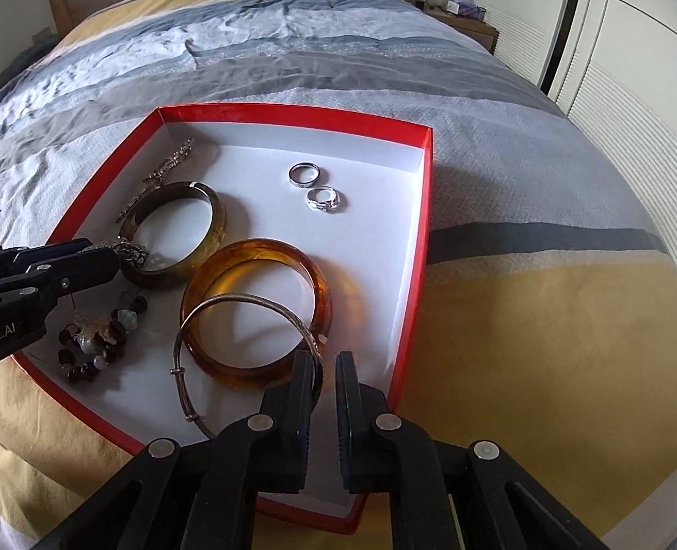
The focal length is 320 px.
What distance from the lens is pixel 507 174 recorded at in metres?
0.21

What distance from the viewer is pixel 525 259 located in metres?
0.17

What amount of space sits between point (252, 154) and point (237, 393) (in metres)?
0.16

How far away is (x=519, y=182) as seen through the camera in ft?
0.68

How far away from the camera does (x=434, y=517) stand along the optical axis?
46 mm

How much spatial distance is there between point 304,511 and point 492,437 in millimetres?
87

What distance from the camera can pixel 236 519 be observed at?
1.74 inches

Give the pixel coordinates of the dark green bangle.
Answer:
(176, 237)

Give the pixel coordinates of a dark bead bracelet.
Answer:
(101, 335)

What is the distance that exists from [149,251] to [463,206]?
0.20 metres

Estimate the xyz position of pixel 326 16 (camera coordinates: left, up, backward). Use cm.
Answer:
(1.8, 57.2, -53.1)

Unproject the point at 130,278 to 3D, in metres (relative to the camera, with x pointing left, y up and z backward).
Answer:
(0.118, -0.002, -0.154)

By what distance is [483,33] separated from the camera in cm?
109.9

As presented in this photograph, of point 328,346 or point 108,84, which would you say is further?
point 108,84

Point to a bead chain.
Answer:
(161, 170)

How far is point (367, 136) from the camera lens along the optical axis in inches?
7.46

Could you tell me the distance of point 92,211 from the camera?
0.16 metres

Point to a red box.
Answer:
(411, 258)

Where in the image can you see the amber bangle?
[256, 307]

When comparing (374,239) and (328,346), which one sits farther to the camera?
(374,239)

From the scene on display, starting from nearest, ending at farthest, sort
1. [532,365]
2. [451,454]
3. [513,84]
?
[451,454] < [532,365] < [513,84]

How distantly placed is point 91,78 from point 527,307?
76.3 centimetres

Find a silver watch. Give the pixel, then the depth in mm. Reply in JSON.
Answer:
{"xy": [132, 252], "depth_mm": 160}
